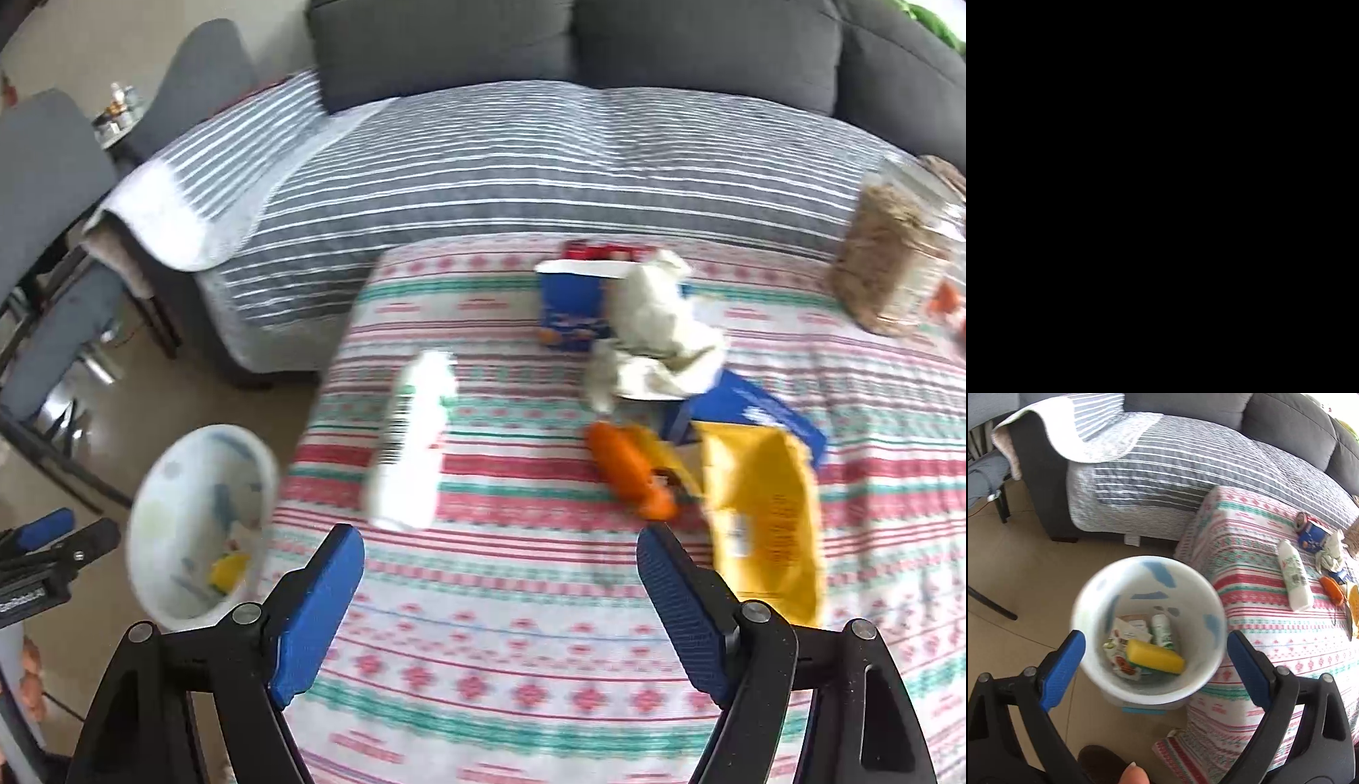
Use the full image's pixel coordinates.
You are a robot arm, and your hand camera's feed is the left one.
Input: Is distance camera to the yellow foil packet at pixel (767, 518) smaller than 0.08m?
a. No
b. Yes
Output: a. No
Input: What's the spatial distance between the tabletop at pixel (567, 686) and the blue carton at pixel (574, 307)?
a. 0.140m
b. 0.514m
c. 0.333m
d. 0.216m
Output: d. 0.216m
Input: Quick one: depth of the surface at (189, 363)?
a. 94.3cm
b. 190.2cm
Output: a. 94.3cm
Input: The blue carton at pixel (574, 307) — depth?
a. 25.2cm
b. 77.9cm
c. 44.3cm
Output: a. 25.2cm
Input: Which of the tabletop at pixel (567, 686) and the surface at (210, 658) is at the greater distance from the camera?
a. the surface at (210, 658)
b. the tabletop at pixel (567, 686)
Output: b. the tabletop at pixel (567, 686)
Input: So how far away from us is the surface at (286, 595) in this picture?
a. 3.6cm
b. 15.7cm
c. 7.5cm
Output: c. 7.5cm
